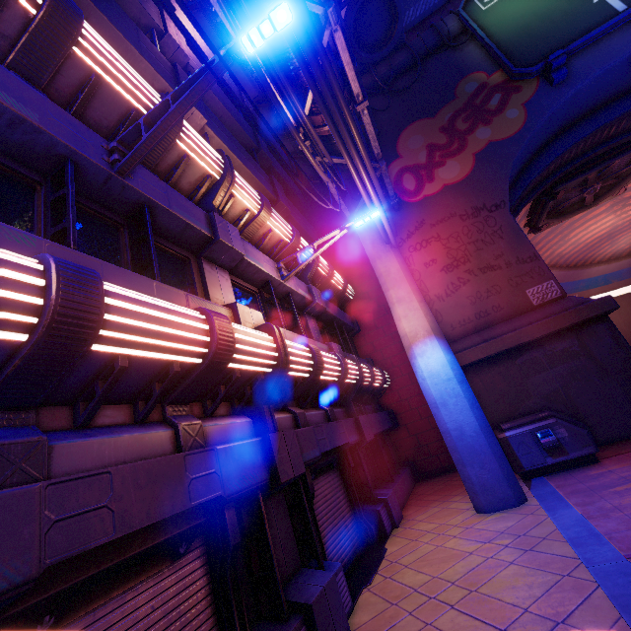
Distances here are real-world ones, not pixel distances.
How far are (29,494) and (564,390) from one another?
41.5 ft

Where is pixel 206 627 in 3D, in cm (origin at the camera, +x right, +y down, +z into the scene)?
(-125, 357, 361)

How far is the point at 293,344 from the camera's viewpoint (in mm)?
6395

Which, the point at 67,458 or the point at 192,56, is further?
the point at 192,56

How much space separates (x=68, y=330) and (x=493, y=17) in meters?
19.8

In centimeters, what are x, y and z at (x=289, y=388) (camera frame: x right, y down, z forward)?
(-56, 156, 672)

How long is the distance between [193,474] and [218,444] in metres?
0.94

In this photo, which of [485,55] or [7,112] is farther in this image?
[485,55]

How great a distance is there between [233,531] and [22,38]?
7056mm

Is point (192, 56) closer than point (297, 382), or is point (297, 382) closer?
point (297, 382)

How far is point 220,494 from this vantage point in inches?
152

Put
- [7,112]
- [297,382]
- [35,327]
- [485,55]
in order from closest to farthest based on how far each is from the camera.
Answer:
[35,327], [7,112], [297,382], [485,55]

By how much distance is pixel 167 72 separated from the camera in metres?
8.20

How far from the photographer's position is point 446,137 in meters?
14.0

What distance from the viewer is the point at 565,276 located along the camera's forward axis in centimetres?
3472

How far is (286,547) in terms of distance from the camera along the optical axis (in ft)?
16.7

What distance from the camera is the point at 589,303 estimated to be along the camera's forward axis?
10023 mm

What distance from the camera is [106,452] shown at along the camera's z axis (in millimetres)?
3191

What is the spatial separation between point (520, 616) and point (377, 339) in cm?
1175

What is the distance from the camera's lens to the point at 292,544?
5250mm

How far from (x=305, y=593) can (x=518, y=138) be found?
1616cm

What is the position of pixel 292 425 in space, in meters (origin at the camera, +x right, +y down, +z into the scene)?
(-0.49, 2.32, 6.66)

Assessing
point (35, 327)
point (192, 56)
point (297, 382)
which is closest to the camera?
point (35, 327)
